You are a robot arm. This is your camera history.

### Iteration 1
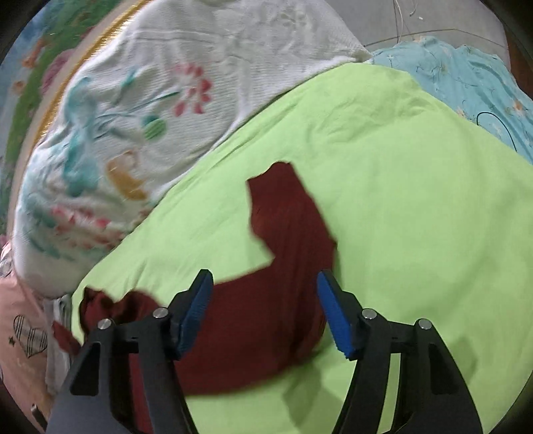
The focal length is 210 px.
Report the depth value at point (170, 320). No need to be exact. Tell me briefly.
The picture puts point (170, 320) at a depth of 7 centimetres.
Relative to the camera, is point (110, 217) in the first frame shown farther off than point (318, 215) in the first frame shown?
Yes
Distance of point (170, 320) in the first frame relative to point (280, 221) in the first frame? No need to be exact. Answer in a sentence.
Between point (280, 221) in the first frame and point (170, 320) in the first frame, the distance is 19 centimetres.

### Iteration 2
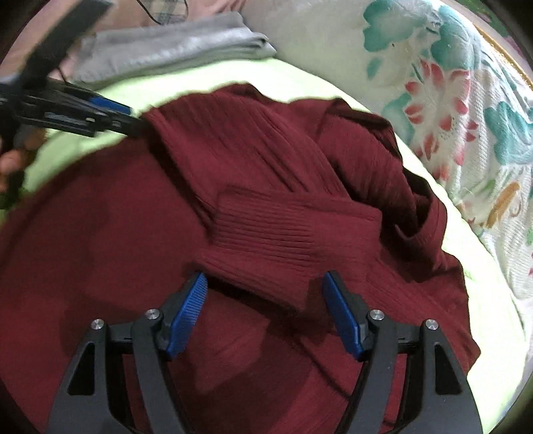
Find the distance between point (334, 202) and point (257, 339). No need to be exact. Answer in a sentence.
Taking depth into account, point (334, 202) and point (257, 339) are 11 centimetres apart.
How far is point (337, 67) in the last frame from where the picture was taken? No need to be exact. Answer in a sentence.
Point (337, 67) in the last frame sits 33 centimetres from the camera.
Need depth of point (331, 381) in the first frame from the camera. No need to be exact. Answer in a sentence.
The distance from the camera to point (331, 381) in the first frame is 13 centimetres.

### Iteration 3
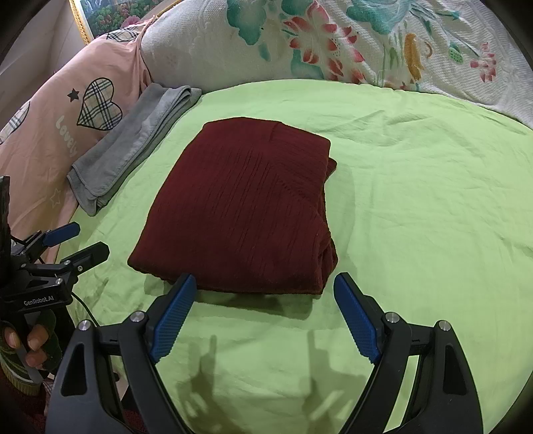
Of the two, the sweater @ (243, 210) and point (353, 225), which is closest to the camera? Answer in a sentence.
Of the sweater @ (243, 210) and point (353, 225), nearest the camera position is the sweater @ (243, 210).
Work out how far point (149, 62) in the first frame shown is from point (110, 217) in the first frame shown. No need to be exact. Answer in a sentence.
The segment joining point (149, 62) in the first frame shown and point (110, 217) in the first frame shown has a length of 37 centimetres.
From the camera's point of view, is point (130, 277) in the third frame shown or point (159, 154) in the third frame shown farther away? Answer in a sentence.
Comparing point (130, 277) in the third frame shown and point (159, 154) in the third frame shown, the more distant object is point (159, 154) in the third frame shown.
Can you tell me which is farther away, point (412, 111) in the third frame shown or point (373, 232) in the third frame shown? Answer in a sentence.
Of point (412, 111) in the third frame shown and point (373, 232) in the third frame shown, the one farther from the camera is point (412, 111) in the third frame shown.
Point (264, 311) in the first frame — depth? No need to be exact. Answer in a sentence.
As far as I can tell, point (264, 311) in the first frame is 20 centimetres from the camera.
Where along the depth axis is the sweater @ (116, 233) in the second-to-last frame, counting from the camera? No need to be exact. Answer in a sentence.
The sweater @ (116, 233) in the second-to-last frame sits 12 centimetres from the camera.
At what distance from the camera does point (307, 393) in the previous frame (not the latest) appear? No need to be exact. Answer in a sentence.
Measured from the camera, point (307, 393) in the previous frame (not the latest) is 10 centimetres away.
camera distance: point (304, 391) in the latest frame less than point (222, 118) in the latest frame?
Yes
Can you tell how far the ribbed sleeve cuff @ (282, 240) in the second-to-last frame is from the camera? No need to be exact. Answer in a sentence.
The ribbed sleeve cuff @ (282, 240) in the second-to-last frame is at a depth of 13 centimetres.
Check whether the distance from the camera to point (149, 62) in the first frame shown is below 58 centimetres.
Yes
